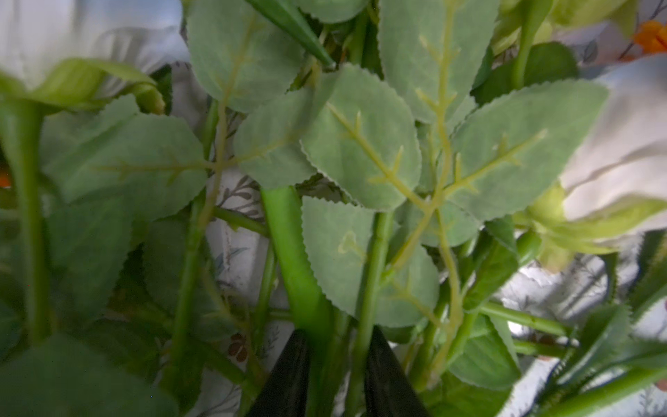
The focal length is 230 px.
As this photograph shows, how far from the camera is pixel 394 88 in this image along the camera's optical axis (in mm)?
71

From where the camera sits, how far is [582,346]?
0.089m

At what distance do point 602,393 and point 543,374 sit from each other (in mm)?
25

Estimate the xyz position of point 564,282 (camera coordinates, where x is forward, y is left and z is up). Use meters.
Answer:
(0.112, -0.111, -0.033)

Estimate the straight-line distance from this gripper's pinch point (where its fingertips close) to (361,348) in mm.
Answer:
27

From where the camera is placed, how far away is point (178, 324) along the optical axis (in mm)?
80

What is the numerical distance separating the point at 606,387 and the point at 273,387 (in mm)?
119

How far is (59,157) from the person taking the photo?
7.2 centimetres

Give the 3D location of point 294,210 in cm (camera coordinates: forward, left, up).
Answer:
(8.9, 1.5, -0.1)

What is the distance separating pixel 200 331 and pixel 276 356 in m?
0.038

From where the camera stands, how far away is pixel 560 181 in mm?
72

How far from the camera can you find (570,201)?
7.2cm

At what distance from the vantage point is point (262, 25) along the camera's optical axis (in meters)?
0.086

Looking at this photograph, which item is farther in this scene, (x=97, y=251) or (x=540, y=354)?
(x=540, y=354)

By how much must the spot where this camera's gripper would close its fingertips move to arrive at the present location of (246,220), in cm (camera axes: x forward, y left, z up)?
(1.5, 4.1, 4.5)

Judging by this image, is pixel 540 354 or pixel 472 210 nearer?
pixel 472 210

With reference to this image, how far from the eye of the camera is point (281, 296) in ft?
0.360

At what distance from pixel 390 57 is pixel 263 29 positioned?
0.050 metres

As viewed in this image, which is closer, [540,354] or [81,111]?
[81,111]

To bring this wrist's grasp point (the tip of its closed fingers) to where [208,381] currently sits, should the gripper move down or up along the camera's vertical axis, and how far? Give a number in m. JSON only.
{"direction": "down", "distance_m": 0.024}

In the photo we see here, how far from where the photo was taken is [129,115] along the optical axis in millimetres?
78

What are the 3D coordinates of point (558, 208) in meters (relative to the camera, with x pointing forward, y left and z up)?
(0.074, -0.071, 0.000)

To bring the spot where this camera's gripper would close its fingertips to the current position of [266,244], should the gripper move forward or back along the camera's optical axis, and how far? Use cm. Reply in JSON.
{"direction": "forward", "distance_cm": 1.8}

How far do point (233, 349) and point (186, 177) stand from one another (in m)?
0.076

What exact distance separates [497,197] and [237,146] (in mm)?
90
